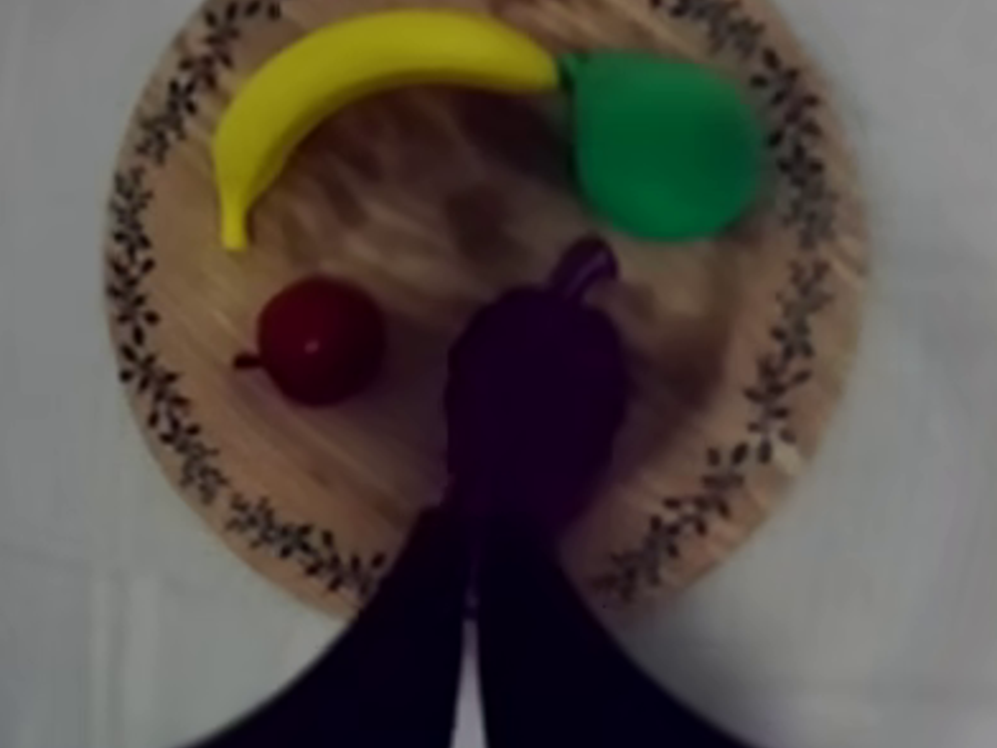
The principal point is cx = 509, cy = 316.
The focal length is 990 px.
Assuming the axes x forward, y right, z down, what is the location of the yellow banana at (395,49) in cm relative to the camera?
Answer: (35.0, -4.1, -9.7)
